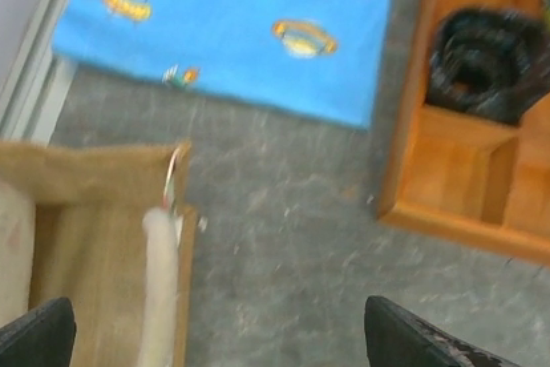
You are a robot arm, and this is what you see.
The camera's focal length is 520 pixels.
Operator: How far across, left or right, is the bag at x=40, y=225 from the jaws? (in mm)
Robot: 148 millimeters to the left
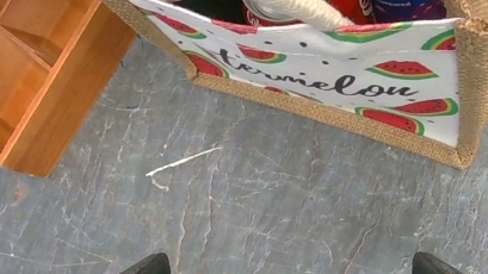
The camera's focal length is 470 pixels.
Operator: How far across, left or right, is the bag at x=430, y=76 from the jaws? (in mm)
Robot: 63 millimeters to the right
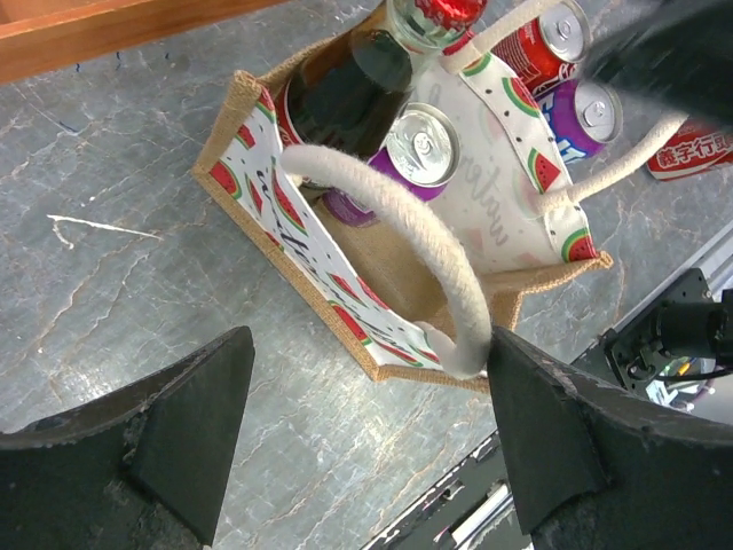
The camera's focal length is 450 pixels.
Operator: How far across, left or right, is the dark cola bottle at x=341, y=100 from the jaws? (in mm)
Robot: 10 millimeters to the left
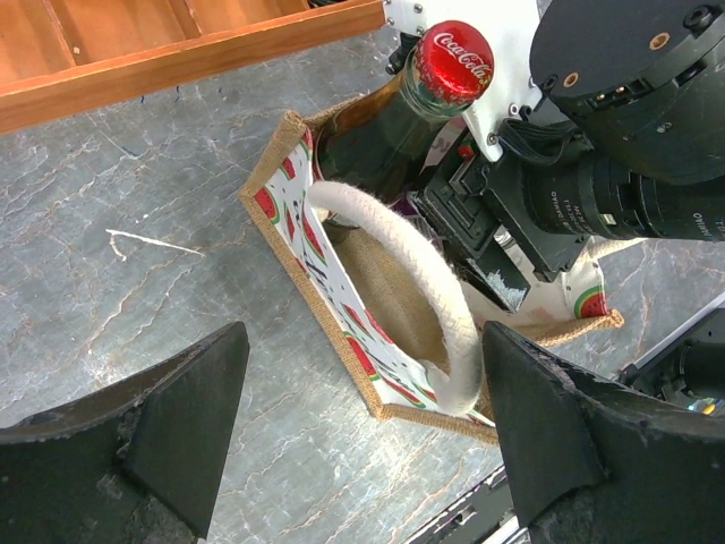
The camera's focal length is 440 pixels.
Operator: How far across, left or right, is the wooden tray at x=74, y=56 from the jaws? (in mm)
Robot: 194 millimeters to the left
